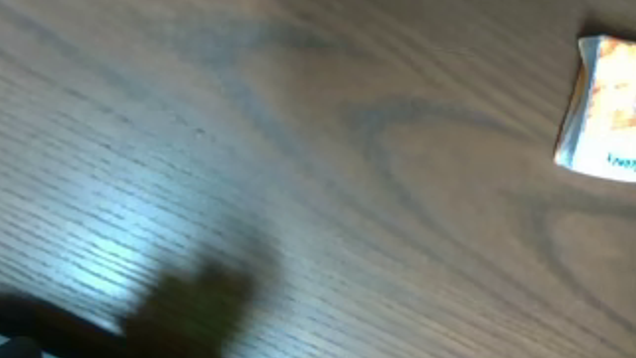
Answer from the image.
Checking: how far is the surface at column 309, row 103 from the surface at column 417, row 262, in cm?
10.7
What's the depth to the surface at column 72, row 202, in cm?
33.4
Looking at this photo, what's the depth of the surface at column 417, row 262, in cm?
35.9
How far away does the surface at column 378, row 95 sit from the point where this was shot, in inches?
13.6
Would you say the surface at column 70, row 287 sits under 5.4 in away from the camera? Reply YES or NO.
NO.
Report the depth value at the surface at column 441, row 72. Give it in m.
0.347
